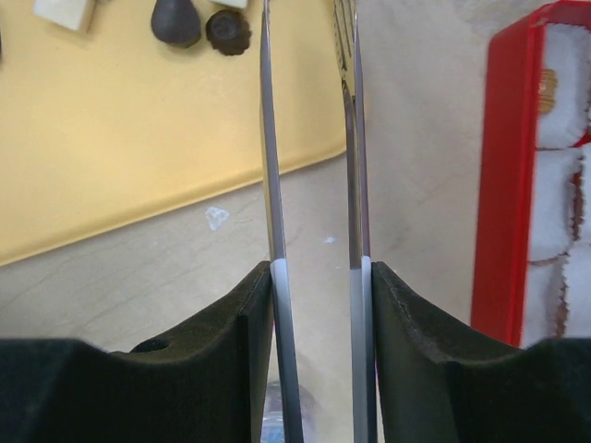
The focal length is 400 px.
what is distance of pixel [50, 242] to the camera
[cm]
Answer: 29.5
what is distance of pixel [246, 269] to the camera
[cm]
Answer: 30.3
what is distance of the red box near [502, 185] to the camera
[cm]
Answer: 26.0
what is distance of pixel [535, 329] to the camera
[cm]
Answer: 29.8
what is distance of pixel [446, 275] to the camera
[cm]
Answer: 30.5
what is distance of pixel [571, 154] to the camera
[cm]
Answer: 27.6
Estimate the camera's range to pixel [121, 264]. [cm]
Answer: 30.2
